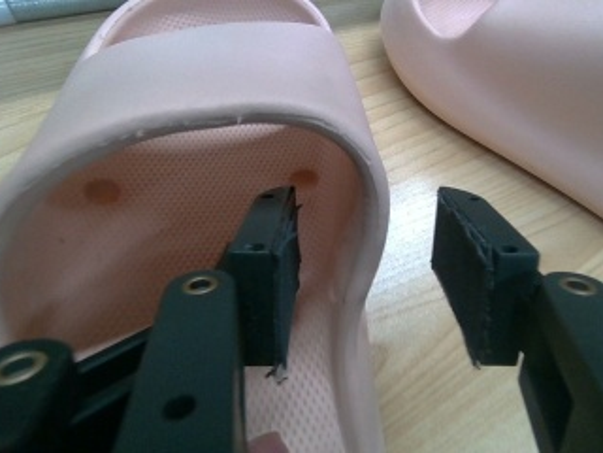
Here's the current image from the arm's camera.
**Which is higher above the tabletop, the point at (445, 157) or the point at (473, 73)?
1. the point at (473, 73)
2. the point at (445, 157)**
1. the point at (473, 73)

